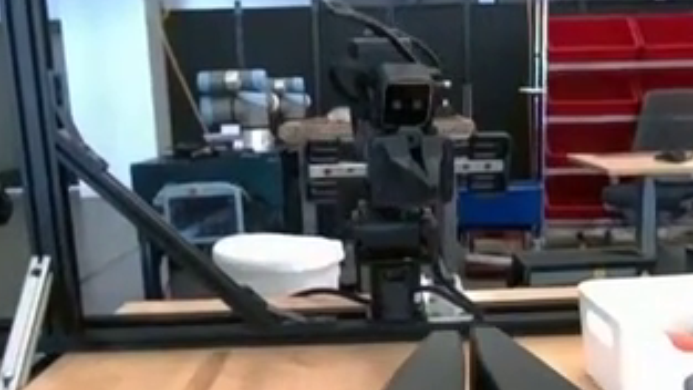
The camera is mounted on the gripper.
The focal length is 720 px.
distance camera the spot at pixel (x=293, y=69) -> 417.3 cm.
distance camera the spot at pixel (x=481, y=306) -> 81.0 cm.
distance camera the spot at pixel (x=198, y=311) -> 82.9 cm.
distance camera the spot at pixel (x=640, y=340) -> 53.8 cm.
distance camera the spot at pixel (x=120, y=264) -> 335.3 cm.
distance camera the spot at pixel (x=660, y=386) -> 53.9 cm.
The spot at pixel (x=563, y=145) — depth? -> 389.4 cm.
